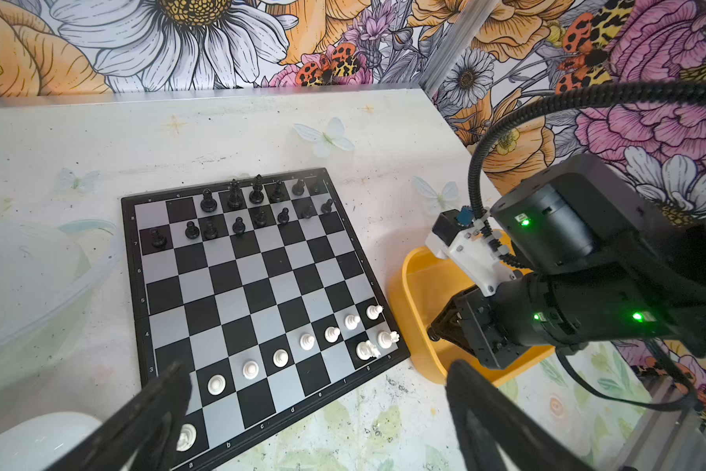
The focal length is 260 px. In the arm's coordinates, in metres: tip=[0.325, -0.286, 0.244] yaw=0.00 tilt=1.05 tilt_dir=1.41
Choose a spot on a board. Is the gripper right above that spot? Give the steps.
Board: pixel (246, 285)
Spot straight below the gripper: (260, 396)
Offset right in the image ≈ -0.027 m
Offset up in the image ≈ 0.106 m
Image right, in the arm's axes = (cos(yaw), sin(yaw)) = (cos(0.00), sin(0.00)) = (1.000, 0.000)
Image up, in the arm's axes = (-sin(yaw), cos(yaw)) = (0.000, 1.000)
Move = offset right × image right + offset up × image up = -0.027 × (1.000, 0.000) + 0.106 × (0.000, 1.000) = (-0.027, 0.106) m
Target = tip + move = (0.325, -0.286) + (-0.027, 0.106) = (0.298, -0.180) m
Length of the move = √((-0.027)² + 0.106²) = 0.109 m
Lined up (within 0.02 m)? 0.109 ≥ 0.02, so no
